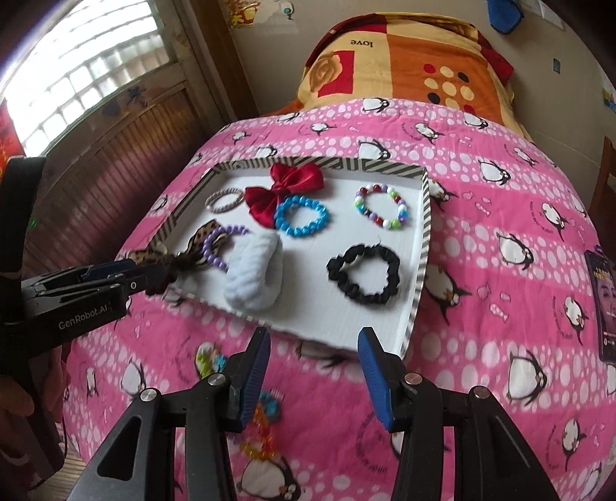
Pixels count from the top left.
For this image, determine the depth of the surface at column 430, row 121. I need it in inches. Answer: The surface at column 430, row 121 sits about 12.4 inches away.
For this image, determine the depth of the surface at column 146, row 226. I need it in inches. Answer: The surface at column 146, row 226 sits about 14.0 inches away.
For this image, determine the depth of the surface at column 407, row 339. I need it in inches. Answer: The surface at column 407, row 339 sits about 5.8 inches away.
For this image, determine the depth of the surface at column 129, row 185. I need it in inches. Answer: The surface at column 129, row 185 sits about 17.4 inches away.
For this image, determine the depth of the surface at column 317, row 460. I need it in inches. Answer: The surface at column 317, row 460 sits about 5.5 inches away.
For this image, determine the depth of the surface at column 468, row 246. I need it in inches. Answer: The surface at column 468, row 246 sits about 8.4 inches away.
